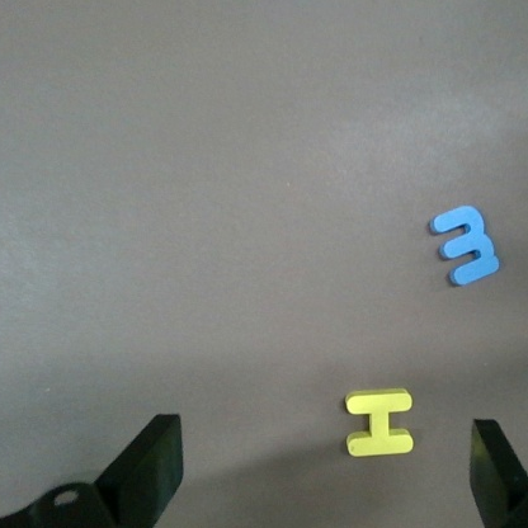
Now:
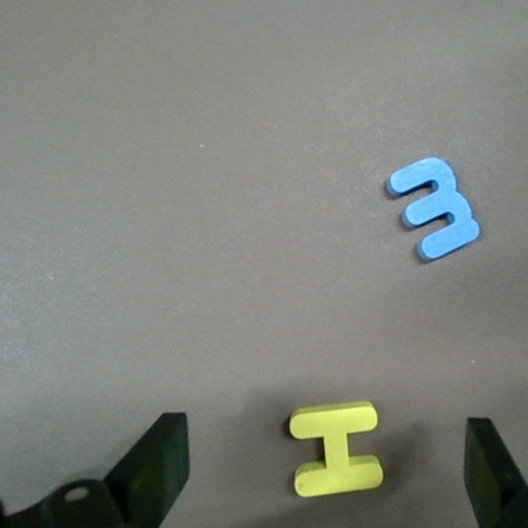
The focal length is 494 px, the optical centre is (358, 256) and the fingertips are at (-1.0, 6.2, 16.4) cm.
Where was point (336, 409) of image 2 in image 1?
[381, 393]
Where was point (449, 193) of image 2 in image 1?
[478, 234]
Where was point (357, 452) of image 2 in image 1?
[395, 426]
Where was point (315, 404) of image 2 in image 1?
[363, 386]
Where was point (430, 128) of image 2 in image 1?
[466, 181]
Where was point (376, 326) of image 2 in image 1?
[414, 332]
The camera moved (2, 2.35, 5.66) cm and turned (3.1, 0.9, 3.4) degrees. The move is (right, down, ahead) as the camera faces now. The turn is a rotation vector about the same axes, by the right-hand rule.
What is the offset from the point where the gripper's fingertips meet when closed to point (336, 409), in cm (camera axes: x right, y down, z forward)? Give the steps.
Same point in image 1: (381, 393)
Lens distortion: small
With the camera's turn undone = (381, 393) rotated by (-3.1, -0.9, -3.4) degrees = (383, 421)
Shift in x = 383 - 336 = 47 px
Pixels from centre = 383 - 358 = 25 px
Depth = (focal length * move right - pixels from centre * move ahead) / shift = (494 * 2 - 25 * 5.66) / 47 = (988 - 141.5) / 47 = 846.5 / 47 = 18.0 cm
Right of the camera = (x - centre x) * depth / focal length = (336 - 358) * 18.0 / 494 = -0.8 cm
Down from the camera = (y - centre y) * depth / focal length = (409 - 256) * 18.0 / 494 = 5.6 cm
Offset = (right, down, depth) - fingertips = (-0.8, 5.6, 18.0) - (-1.0, 6.2, 16.4) = (0.2, -0.6, 1.6) cm
Is that point where the fingertips would close? no
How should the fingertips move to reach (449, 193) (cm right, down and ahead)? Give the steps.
Same point in image 1: (478, 234)
Lens distortion: small
With the camera's turn undone = (478, 234) rotated by (-3.1, -0.9, -3.4) degrees = (469, 254)
Shift in y = 254 - 193 = 61 px
Pixels from centre = 254 - 256 = -2 px
Depth = (focal length * move down - pixels from centre * move ahead) / shift = (494 * 2.35 - (-2) * 5.66) / 61 = (1160.9 - (-11.32)) / 61 = 1172.22 / 61 = 19.2 cm
Right of the camera = (x - centre x) * depth / focal length = (449 - 358) * 19.2 / 494 = 3.5 cm
Down from the camera = (y - centre y) * depth / focal length = (193 - 256) * 19.2 / 494 = -2.4 cm
Offset = (right, down, depth) - fingertips = (3.5, -2.4, 19.2) - (-1.0, 6.2, 16.4) = (4.5, -8.6, 2.8) cm
Is that point where the fingertips would close? no
